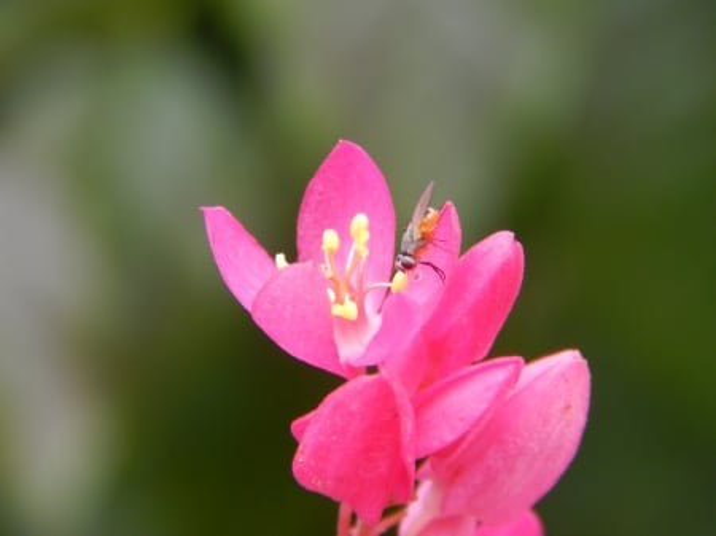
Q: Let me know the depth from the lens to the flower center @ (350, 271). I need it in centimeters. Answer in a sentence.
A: The depth of the flower center @ (350, 271) is 15 centimeters.
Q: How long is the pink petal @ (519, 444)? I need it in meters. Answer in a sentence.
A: Judging from the image, the pink petal @ (519, 444) is about 0.01 meters long.
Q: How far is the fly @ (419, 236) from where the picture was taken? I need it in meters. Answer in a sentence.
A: From the viewpoint of this photo, the fly @ (419, 236) is 0.15 meters away.
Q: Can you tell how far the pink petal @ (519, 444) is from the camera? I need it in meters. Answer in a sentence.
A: The z-distance from the camera to the pink petal @ (519, 444) is 0.14 meters.
